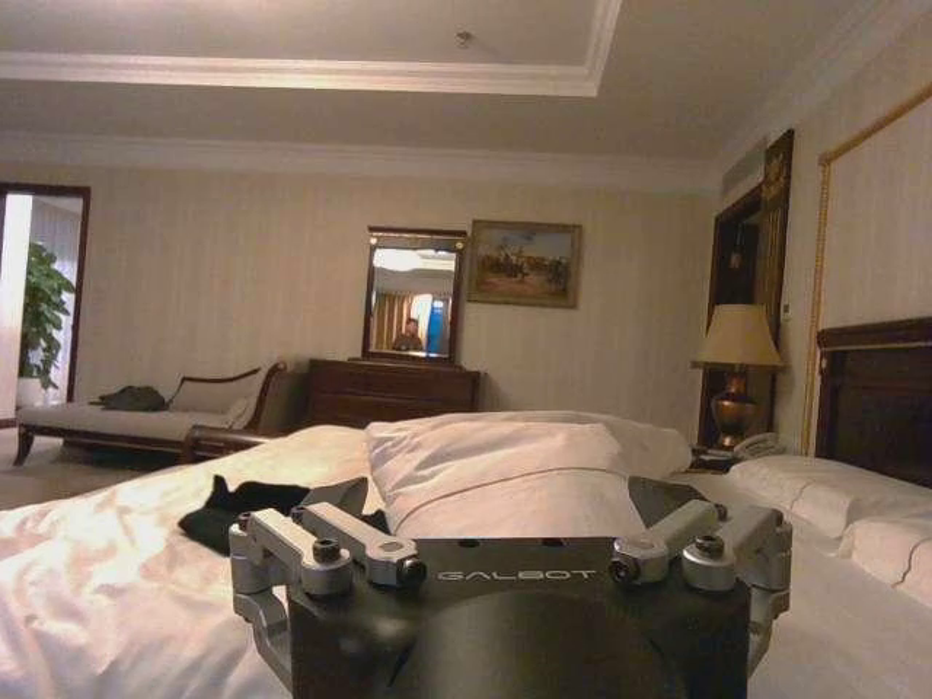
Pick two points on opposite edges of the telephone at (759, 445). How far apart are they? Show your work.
Actual span ≈ 17.5 cm
Edges: (735, 449), (778, 442)
Span in the image = √((778 − 735)² + (449 − 442)²) = 44 px
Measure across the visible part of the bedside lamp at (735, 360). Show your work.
Actual span ≈ 54.2 cm
Edges: (719, 306), (752, 415)
Span in the image = √((752 − 719)² + (415 − 306)²) = 114 px
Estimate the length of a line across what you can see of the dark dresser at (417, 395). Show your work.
Actual span ≈ 110.7 cm
Edges: (308, 392), (477, 398)
Span in the image = √((477 − 308)² + (398 − 392)²) = 169 px
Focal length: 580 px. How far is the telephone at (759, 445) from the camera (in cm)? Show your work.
Depth = focal length × actual span / span in the image = 580 × 17.5 / 44 = 230.7 cm
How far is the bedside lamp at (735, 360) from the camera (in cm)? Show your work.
Depth = focal length × actual span / span in the image = 580 × 54.2 / 114 = 275.8 cm
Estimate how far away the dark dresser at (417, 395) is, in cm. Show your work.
Depth = focal length × actual span / span in the image = 580 × 110.7 / 169 = 379.9 cm
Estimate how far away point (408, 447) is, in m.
0.922
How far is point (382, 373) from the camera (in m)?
3.714
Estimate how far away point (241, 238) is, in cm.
426.9
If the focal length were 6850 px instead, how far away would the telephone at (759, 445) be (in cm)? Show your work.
Depth = focal length × actual span / span in the image = 6850 × 17.5 / 44 = 2724.4 cm
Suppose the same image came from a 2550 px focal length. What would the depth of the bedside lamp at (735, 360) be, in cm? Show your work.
Depth = focal length × actual span / span in the image = 2550 × 54.2 / 114 = 1212.4 cm
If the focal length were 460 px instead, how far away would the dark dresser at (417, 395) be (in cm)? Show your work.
Depth = focal length × actual span / span in the image = 460 × 110.7 / 169 = 301.3 cm
